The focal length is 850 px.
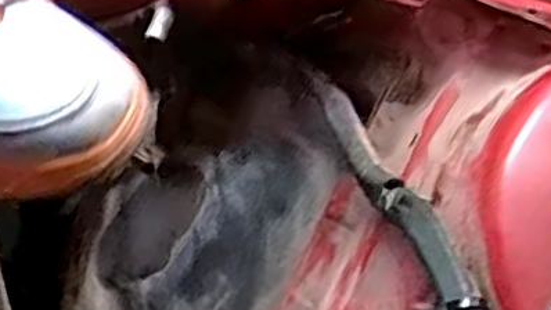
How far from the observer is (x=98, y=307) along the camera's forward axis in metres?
0.548

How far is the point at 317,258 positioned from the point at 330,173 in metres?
0.045

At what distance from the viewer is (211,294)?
48.4cm

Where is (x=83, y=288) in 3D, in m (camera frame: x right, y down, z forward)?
(-0.129, 0.090, 0.567)

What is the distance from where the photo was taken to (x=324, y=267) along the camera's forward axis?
44.1 cm

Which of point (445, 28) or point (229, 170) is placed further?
point (229, 170)

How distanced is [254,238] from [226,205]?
0.029m

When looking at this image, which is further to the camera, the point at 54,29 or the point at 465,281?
the point at 54,29

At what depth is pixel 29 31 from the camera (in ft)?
1.390

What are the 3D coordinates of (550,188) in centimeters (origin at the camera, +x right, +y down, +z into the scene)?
(10.3, 1.3, 31.9)

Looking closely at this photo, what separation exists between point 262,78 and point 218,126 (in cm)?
4.8

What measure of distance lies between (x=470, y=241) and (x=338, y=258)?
127 millimetres

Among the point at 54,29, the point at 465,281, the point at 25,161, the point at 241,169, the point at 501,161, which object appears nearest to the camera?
the point at 465,281

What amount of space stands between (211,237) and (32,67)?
142 mm

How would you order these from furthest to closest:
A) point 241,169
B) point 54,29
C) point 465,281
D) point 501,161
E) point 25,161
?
point 241,169 > point 54,29 > point 25,161 > point 501,161 > point 465,281

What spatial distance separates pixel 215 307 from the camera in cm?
48.4

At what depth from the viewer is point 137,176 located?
55.5cm

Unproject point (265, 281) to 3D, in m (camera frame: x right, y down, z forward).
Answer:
(-0.006, 0.070, 0.464)

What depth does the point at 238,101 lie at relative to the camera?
0.504 meters

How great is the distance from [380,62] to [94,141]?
0.163 meters

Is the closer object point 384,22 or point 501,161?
point 501,161

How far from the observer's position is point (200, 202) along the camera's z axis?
49.9 cm

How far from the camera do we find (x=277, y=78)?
48.5 cm
